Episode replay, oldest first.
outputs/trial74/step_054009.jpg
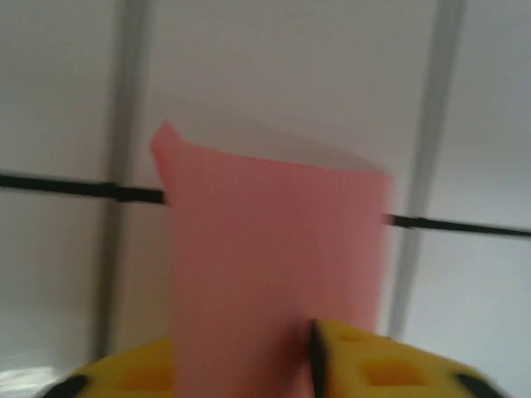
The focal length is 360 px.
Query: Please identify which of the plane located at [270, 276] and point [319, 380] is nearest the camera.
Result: point [319, 380]
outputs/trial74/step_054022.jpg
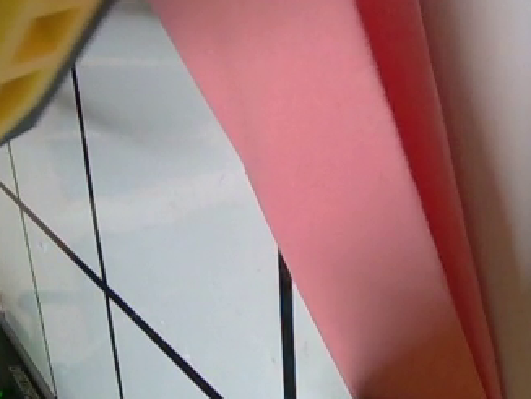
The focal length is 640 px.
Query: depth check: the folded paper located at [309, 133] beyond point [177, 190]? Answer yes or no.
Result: no
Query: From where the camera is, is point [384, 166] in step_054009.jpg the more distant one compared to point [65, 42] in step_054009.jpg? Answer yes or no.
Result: yes
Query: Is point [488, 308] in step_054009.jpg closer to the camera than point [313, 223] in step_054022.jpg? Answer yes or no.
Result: no
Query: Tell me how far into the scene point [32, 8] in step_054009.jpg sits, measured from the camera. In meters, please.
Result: 0.082 m
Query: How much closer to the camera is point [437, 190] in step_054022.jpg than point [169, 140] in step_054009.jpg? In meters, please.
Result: 0.024 m
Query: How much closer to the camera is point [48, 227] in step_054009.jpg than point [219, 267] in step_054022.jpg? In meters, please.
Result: 0.043 m
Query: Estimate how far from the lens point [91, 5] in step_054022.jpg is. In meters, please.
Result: 0.087 m
